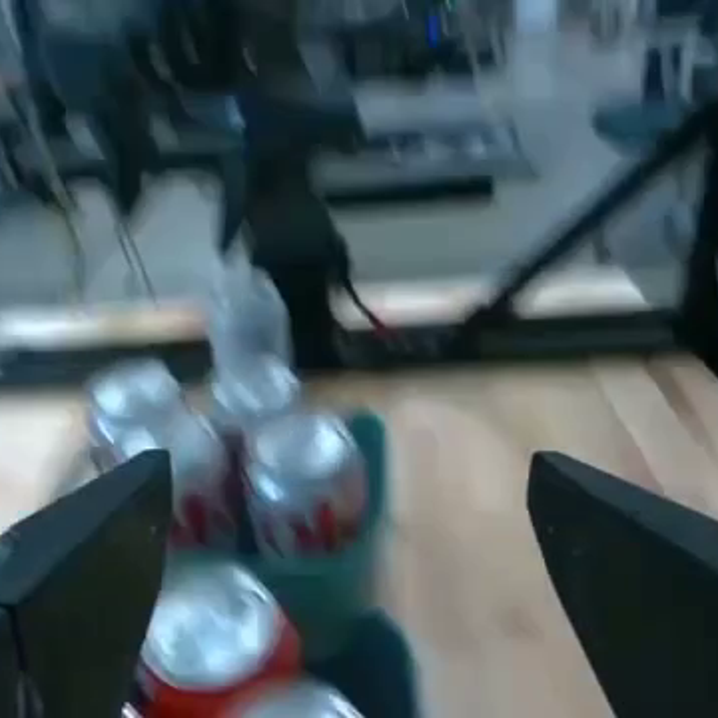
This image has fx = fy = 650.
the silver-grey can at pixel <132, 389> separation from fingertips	12.7 in
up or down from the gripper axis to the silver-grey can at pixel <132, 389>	down
